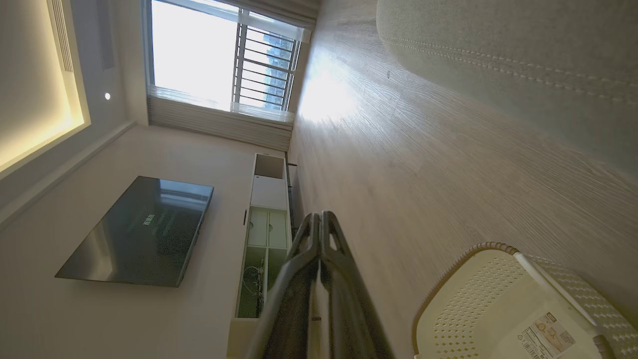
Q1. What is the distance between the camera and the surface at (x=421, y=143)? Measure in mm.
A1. Depth: 779 millimetres.

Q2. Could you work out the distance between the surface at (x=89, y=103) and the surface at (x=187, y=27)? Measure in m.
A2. Estimated: 1.460 metres.

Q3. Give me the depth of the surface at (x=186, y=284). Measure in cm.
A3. I'd say 169.8 centimetres.

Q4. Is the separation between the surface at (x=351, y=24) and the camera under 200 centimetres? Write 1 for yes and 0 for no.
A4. 1

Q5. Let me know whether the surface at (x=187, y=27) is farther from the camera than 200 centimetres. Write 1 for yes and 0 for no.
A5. 1

